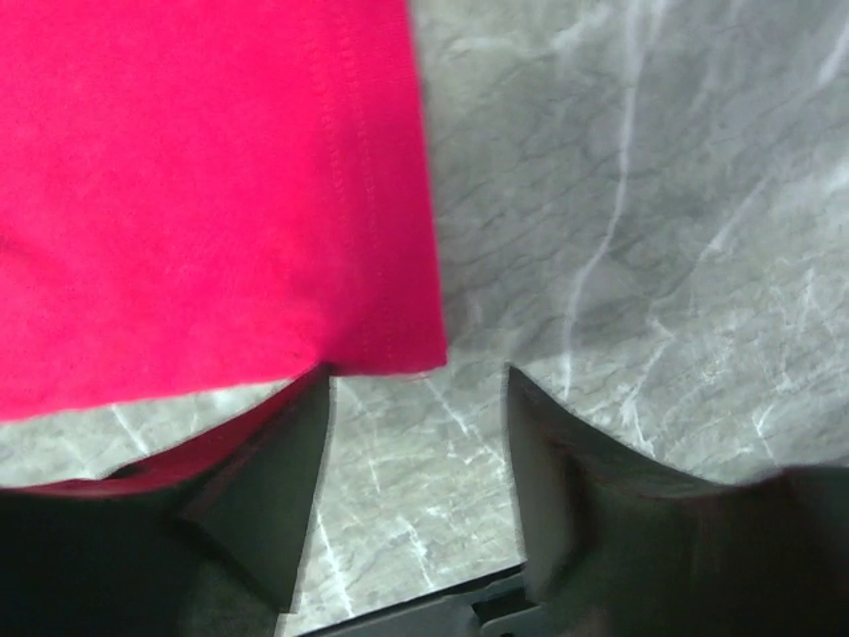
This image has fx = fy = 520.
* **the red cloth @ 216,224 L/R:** left
